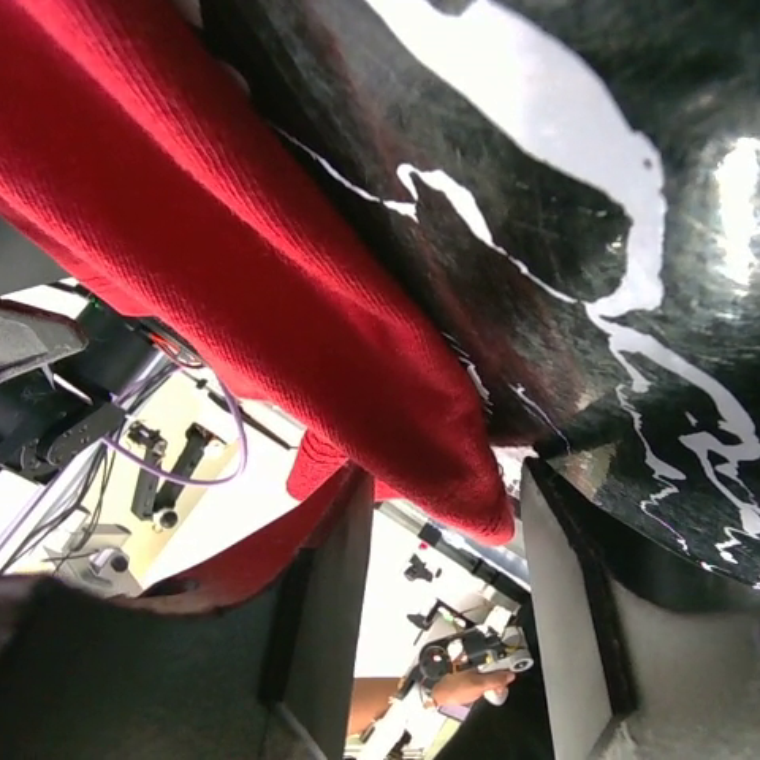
Where's the red cloth near (92, 122) relative to the claw, left or right? Use a full sentence.
Answer: The red cloth near (92, 122) is positioned to the gripper's left.
